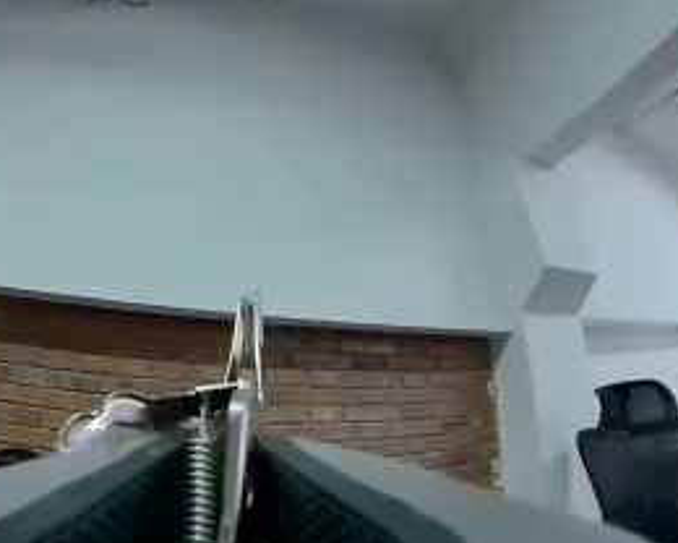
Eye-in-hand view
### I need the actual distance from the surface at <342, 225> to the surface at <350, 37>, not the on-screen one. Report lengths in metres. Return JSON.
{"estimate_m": 1.14}

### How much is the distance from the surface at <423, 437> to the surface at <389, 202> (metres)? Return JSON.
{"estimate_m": 0.88}

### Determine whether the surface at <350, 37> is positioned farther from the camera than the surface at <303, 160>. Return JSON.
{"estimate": true}

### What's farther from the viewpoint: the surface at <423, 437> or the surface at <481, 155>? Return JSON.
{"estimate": "surface at <481, 155>"}

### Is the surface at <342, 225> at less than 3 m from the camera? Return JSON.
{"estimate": true}

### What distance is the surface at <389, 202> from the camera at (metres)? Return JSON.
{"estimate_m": 1.56}

